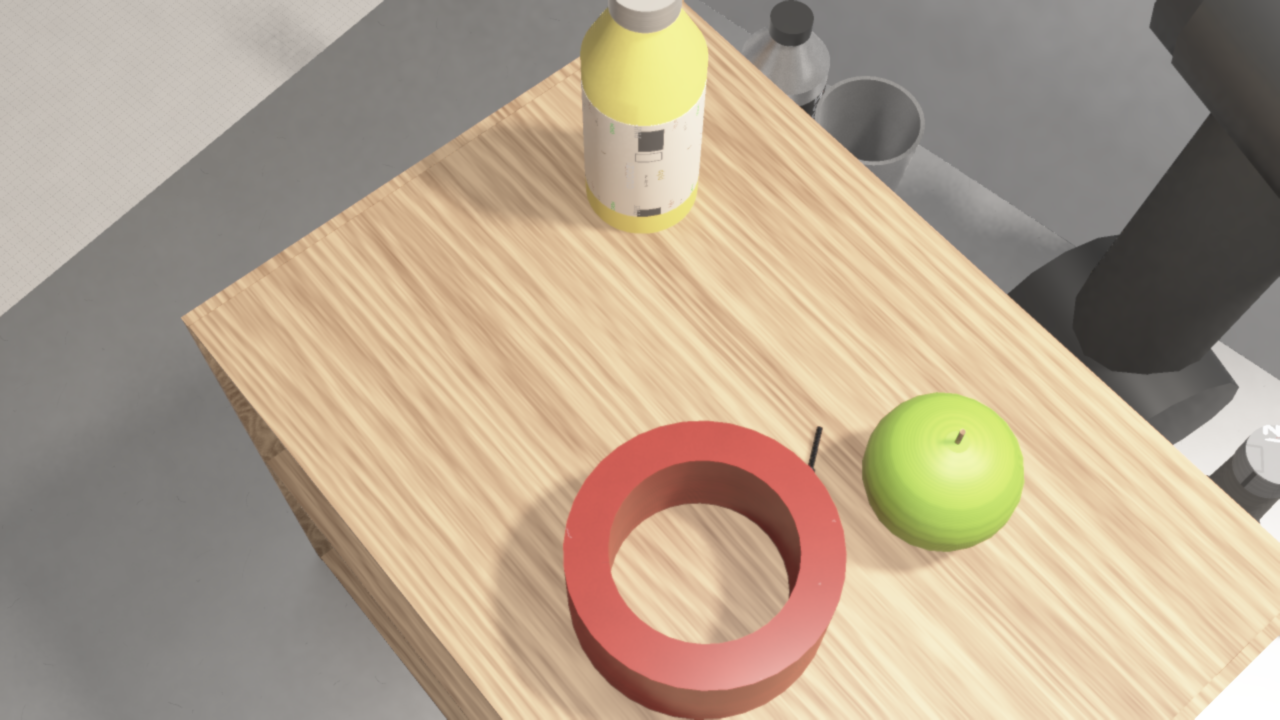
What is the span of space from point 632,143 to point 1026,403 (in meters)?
0.21

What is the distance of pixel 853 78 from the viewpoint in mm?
996

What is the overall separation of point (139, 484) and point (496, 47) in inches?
17.37

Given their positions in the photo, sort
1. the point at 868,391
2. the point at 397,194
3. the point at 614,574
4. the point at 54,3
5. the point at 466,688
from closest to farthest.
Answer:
the point at 614,574 → the point at 868,391 → the point at 397,194 → the point at 466,688 → the point at 54,3

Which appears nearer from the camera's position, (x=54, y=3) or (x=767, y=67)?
(x=767, y=67)

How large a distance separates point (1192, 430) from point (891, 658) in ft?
1.22

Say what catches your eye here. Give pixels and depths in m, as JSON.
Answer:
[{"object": "bolt", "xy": [815, 447], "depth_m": 0.629}]

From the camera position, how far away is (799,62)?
989 millimetres

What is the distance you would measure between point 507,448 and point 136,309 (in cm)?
51.1

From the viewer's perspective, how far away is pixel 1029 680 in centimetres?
58.6

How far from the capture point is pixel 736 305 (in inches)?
26.19

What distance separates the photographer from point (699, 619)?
1.956 feet

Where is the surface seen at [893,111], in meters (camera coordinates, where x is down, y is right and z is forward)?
(-0.176, 0.180, 1.010)

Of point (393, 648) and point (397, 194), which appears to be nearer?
point (397, 194)

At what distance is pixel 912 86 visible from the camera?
1.22m

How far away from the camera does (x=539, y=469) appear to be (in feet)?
2.06

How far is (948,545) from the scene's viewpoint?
1.899 ft

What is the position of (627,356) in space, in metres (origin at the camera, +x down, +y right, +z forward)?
(-0.002, -0.006, 0.652)
